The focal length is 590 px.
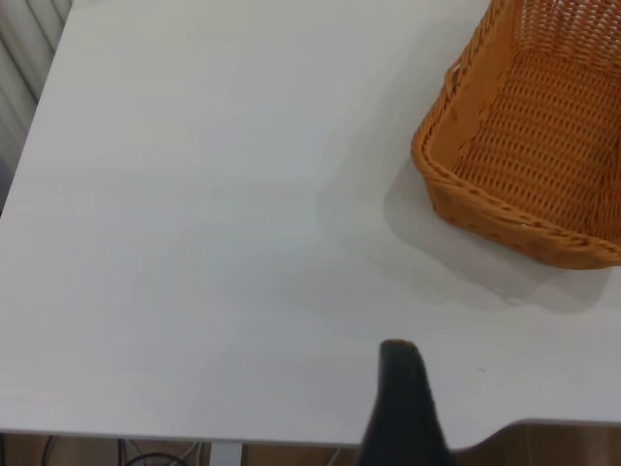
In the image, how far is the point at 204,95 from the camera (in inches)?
23.54

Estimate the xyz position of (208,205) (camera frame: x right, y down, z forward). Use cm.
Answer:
(-9.9, -3.2, 54.0)

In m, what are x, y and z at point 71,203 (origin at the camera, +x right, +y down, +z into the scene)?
(-0.221, -0.033, 0.538)

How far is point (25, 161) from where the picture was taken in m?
0.56

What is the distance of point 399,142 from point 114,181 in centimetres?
27.0

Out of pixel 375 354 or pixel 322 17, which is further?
pixel 322 17

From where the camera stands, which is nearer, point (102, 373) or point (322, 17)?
point (102, 373)

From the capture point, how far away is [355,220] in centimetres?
53.6

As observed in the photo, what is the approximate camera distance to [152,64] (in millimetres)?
616

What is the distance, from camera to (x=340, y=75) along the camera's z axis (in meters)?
0.61

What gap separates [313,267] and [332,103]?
0.18m

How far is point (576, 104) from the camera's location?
0.59 meters

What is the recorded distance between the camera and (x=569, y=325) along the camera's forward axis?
1.626 ft

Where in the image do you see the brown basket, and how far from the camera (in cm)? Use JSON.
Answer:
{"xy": [534, 145], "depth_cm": 56.4}

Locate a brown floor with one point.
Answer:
[553,445]

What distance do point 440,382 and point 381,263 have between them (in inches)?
4.34

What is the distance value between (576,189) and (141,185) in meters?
0.40

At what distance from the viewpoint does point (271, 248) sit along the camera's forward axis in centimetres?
52.1
